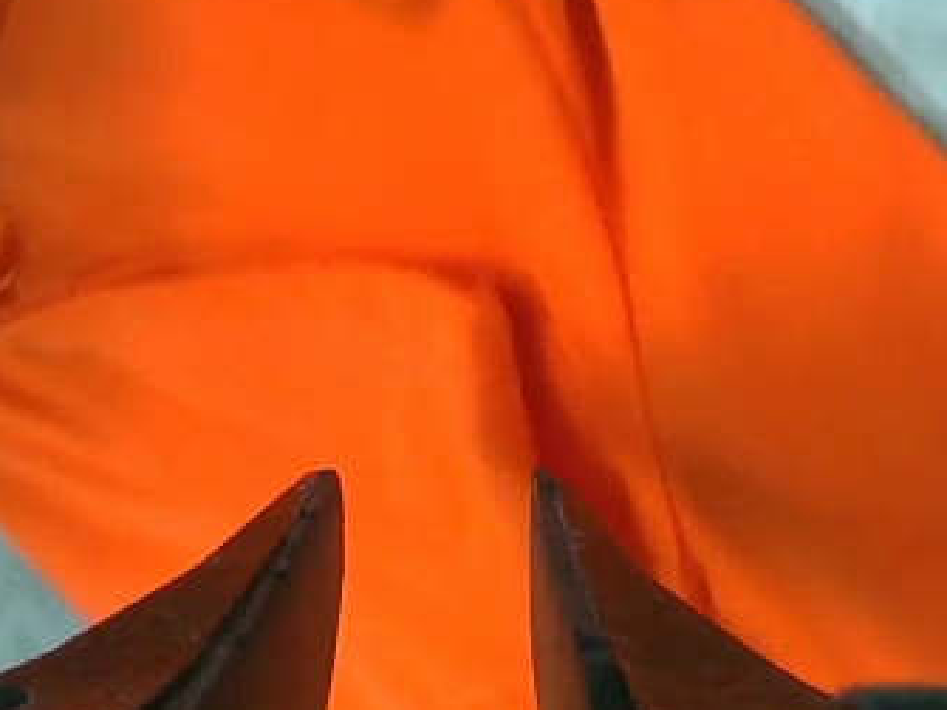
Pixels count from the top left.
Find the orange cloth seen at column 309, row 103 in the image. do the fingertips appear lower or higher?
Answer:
Lower
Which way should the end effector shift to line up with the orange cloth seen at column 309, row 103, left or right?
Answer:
Left
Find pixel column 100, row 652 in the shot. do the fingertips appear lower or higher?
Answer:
Higher
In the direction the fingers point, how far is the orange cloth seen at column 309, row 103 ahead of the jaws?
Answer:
Approximately 0.065m
